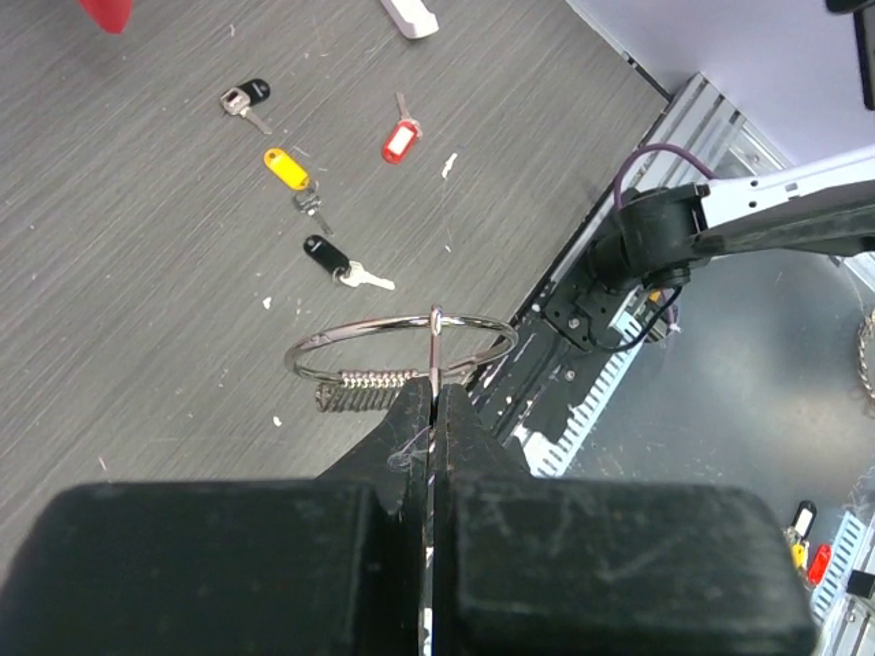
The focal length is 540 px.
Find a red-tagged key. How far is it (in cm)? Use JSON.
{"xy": [405, 135], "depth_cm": 54.7}
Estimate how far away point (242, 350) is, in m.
0.47
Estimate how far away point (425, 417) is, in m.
0.11
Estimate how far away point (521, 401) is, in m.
0.54
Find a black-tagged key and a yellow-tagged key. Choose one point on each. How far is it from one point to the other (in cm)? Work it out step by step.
Black-tagged key: pixel (320, 249), depth ≈ 50.3 cm
Yellow-tagged key: pixel (287, 170), depth ≈ 50.7 cm
Difference in the image plane ≈ 8.3 cm
Depth difference = 50.7 - 50.3 = 0.4 cm
Total distance = √(difference in the image plane² + depth difference²) = √(8.3² + 0.4²) = 8.3 cm
